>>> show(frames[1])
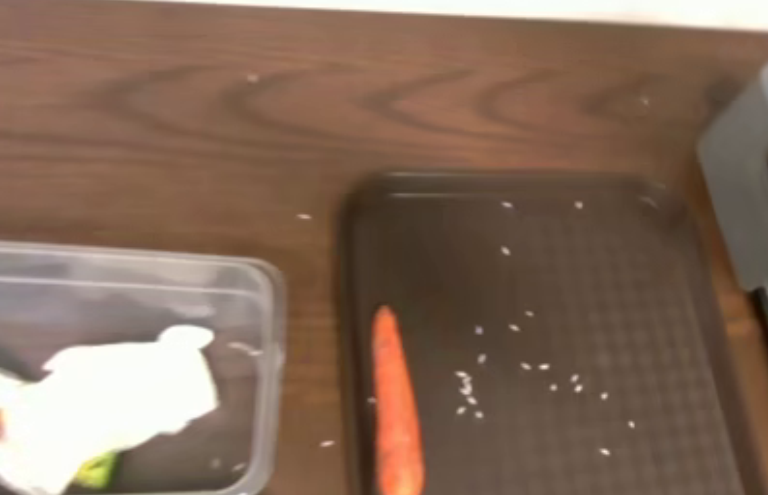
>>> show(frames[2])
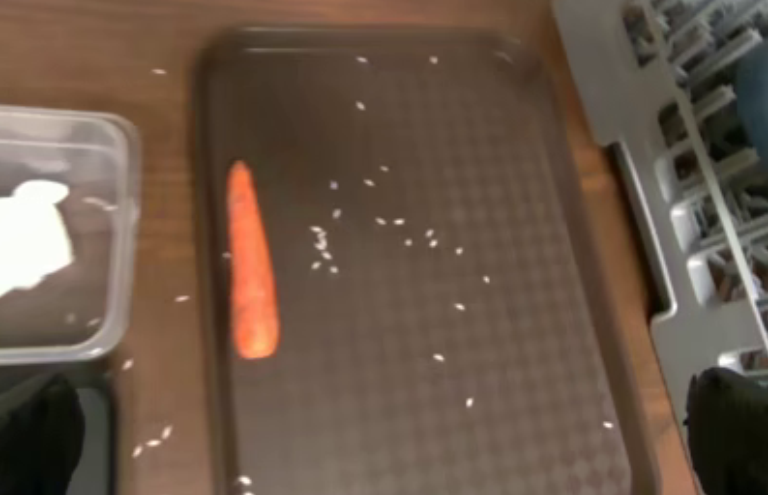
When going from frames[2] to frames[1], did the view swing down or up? Up
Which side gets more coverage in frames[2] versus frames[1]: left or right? Right
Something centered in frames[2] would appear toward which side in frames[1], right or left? Right
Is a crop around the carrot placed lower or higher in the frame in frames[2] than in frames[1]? Higher
